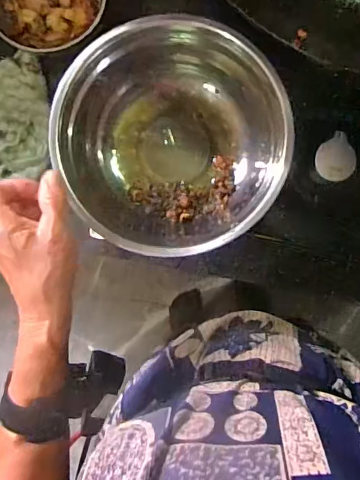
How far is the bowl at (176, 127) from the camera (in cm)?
43.2
